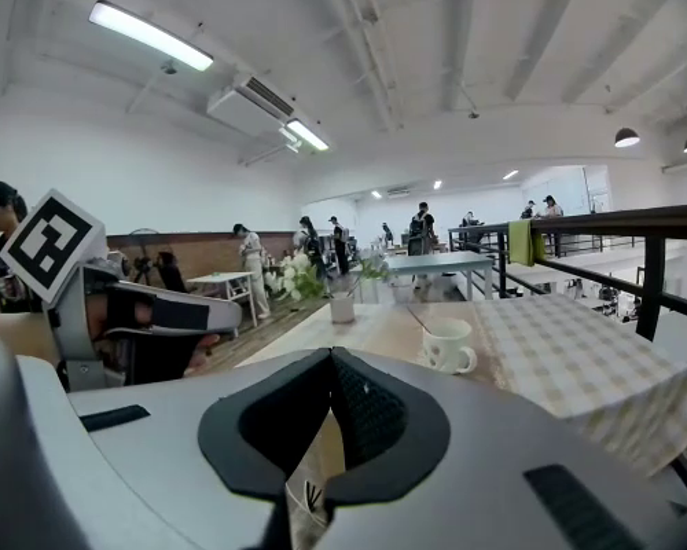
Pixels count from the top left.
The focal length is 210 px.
The photo places the spot at <478, 370> at a depth of 0.36 m.
The photo places the spot at <302, 173> at a depth of 4.43 m.
The photo places the spot at <279, 387> at a depth of 0.07 m.
The photo places the spot at <460, 289> at a depth of 2.88 m.
The photo places the spot at <206, 114> at a depth of 1.98 m.
The photo places the spot at <481, 118> at a depth of 2.98 m.
